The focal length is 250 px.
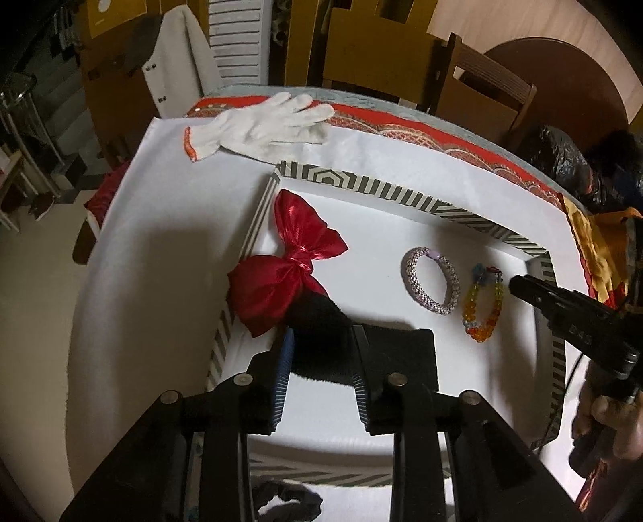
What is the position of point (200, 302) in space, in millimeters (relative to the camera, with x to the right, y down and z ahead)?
(-94, 25, 173)

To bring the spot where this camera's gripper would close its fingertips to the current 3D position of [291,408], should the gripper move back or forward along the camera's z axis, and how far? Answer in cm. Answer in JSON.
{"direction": "forward", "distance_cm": 2.0}

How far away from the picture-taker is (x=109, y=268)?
0.168 m

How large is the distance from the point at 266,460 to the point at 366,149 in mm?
325

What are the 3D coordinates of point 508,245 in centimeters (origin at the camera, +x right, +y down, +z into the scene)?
(21.7, -2.8, 22.6)

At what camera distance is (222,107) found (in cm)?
28.0

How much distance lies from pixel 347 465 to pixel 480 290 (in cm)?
19.9

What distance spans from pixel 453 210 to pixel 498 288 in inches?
3.85

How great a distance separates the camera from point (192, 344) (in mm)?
159

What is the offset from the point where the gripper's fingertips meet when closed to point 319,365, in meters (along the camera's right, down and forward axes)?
(-0.001, 0.022, 0.009)

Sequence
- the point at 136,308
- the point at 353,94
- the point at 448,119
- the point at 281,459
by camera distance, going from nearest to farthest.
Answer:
1. the point at 281,459
2. the point at 136,308
3. the point at 353,94
4. the point at 448,119

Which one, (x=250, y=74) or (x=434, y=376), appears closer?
(x=434, y=376)

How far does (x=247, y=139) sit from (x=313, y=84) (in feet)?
2.275

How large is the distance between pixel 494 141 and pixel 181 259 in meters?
1.008

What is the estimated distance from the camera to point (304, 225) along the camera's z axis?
0.614 ft

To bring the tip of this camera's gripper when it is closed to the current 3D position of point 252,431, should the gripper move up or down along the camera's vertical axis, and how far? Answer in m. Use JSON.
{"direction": "down", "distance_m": 0.018}

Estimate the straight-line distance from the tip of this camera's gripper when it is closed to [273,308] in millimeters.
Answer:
38

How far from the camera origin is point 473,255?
0.746 feet

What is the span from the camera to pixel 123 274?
169 millimetres

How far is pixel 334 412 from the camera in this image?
0.154 metres

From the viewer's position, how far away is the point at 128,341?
14.8 centimetres

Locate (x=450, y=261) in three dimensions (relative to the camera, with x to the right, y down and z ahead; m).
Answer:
(0.125, -0.008, 0.218)

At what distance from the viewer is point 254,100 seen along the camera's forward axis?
0.957ft

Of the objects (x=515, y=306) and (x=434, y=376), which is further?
(x=515, y=306)

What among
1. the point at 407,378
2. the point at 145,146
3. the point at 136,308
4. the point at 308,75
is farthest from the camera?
the point at 308,75

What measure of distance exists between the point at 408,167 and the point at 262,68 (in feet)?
2.609

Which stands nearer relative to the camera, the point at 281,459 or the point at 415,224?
the point at 281,459
